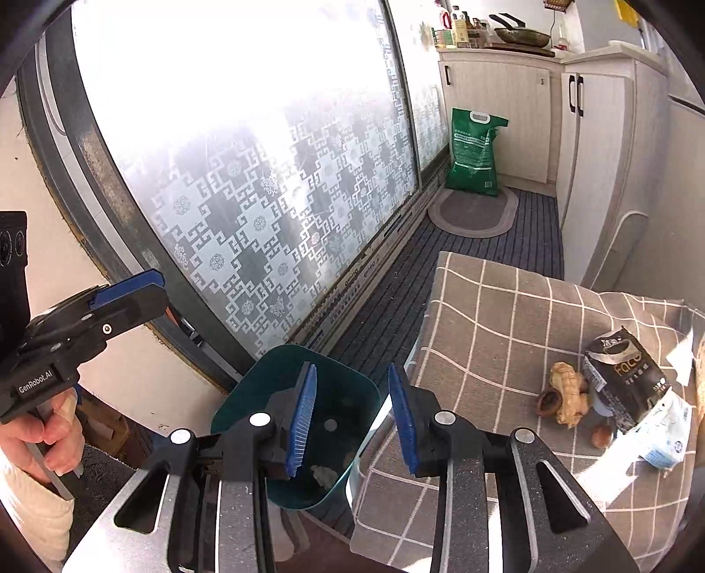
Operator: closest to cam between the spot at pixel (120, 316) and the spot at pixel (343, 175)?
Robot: The spot at pixel (120, 316)
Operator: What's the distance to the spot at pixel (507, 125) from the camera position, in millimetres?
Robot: Approx. 921 mm
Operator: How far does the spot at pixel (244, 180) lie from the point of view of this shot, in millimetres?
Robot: Approx. 409 mm
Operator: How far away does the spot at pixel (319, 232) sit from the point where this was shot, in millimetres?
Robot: Approx. 616 mm
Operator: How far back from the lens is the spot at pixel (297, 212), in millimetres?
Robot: Approx. 540 mm
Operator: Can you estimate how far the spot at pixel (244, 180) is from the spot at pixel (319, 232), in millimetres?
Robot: Approx. 240 mm
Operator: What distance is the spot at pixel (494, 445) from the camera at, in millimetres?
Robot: Approx. 64 mm
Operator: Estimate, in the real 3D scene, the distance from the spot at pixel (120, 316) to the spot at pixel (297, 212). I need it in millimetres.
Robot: Approx. 479 mm
